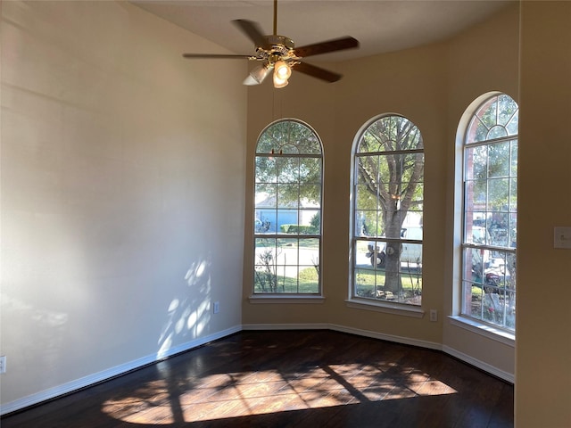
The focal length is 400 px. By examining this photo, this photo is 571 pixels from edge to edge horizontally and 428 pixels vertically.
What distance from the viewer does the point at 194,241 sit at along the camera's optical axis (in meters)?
4.16

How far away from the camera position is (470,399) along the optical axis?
120 inches

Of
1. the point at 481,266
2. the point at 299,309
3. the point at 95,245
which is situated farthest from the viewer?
the point at 299,309

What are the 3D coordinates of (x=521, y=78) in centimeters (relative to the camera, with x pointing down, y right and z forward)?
(-75, 130, 222)

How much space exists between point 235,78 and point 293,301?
2.70m

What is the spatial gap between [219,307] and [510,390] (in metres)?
2.86

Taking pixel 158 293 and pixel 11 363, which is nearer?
pixel 11 363

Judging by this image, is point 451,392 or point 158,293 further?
point 158,293

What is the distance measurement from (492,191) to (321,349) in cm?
228

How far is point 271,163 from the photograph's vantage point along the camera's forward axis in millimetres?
4855

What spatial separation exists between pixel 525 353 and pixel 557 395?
0.24 m

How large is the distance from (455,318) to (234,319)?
240cm

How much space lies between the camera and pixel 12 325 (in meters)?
2.71

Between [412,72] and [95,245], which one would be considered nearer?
[95,245]

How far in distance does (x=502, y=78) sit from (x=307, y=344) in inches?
125

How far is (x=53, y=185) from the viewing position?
116 inches

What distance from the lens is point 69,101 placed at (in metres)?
3.03

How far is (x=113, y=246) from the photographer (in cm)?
338

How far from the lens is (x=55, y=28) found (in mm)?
2932

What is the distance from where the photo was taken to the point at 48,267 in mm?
2922

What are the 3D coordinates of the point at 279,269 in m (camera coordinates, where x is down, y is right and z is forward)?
(0.68, -0.07, 4.88)

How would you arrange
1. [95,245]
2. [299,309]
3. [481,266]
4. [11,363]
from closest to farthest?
[11,363] < [95,245] < [481,266] < [299,309]

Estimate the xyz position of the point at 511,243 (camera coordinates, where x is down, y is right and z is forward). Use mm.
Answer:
(262, 1985, 3533)
